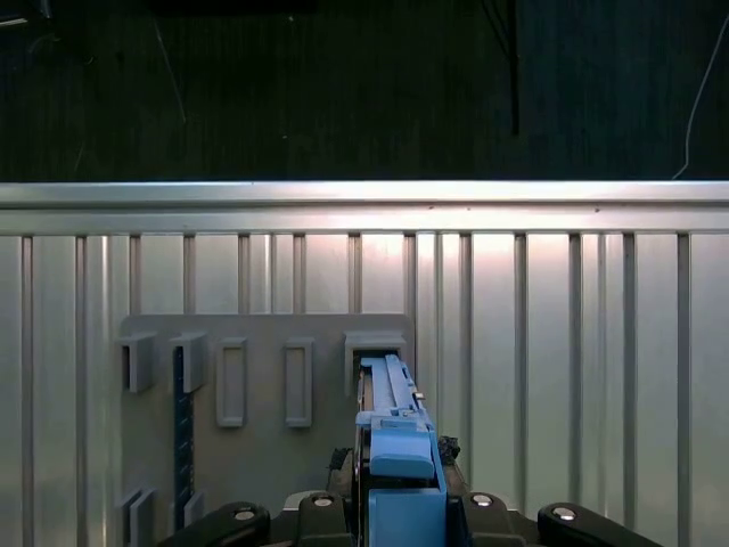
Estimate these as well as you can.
> Give the depth of the spot at pixel x=238, y=60 relative to the camera.
Estimated at 44.6 inches.
> the depth at the spot at pixel x=652, y=515?
The spot at pixel x=652, y=515 sits about 12.7 inches away.
> Which is nearer in depth, the spot at pixel x=443, y=320 or the spot at pixel x=491, y=141?
The spot at pixel x=443, y=320.
> Compare the depth of the spot at pixel x=379, y=135 and the spot at pixel x=505, y=190. Which is farther?
The spot at pixel x=379, y=135 sits farther back.
> Report the depth value at the spot at pixel x=485, y=358.
Depth: 12.7 inches.
